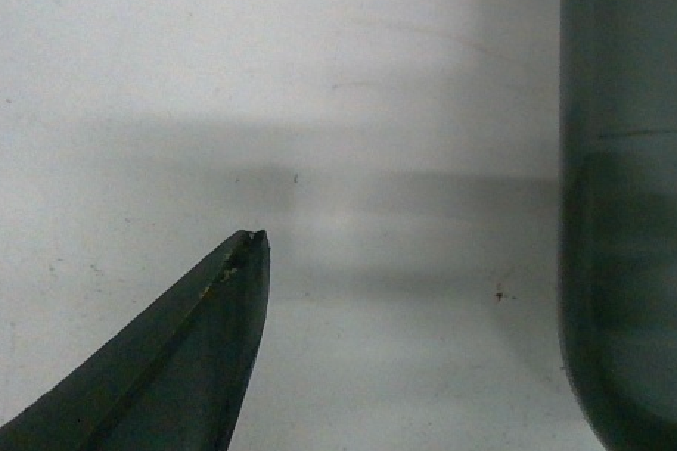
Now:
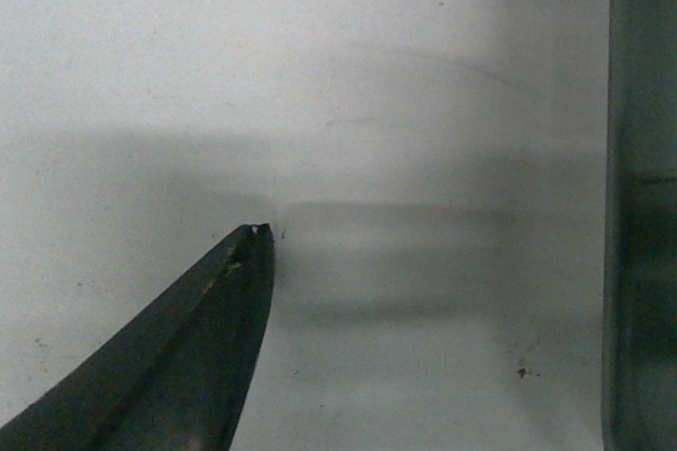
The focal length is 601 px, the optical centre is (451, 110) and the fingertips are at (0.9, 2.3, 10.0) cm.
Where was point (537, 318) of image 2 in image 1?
[512, 248]
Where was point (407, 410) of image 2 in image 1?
[399, 336]
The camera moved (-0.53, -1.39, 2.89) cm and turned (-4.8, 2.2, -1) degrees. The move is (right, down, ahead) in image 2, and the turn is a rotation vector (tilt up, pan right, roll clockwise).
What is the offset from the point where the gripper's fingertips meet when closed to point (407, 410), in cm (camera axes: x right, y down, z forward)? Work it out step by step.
In image 1: (399, 336)
Lens distortion: small
With the camera's turn undone = (399, 336) rotated by (4.8, -2.2, 1) degrees = (374, 280)
Shift in y = 280 - 410 = -130 px
Pixels from centre = 280 - 110 = 170 px
Depth = (focal length · move down - pixels from centre · move ahead) / shift = (601 · (-1.39) - 170 · 2.89) / (-130) = (-835.39 - 491.3) / (-130) = -1326.69 / (-130) = 10.2 cm
Right of the camera = (x - centre x) · depth / focal length = (407 - 451) · 10.2 / 601 = -0.7 cm
Down from the camera = (y - centre y) · depth / focal length = (410 - 110) · 10.2 / 601 = 5.1 cm
Offset = (right, down, depth) - fingertips = (-0.7, 5.1, 10.2) - (0.9, 2.3, 10.0) = (-1.6, 2.8, 0.2) cm
Would the fingertips close on that exact spot? no
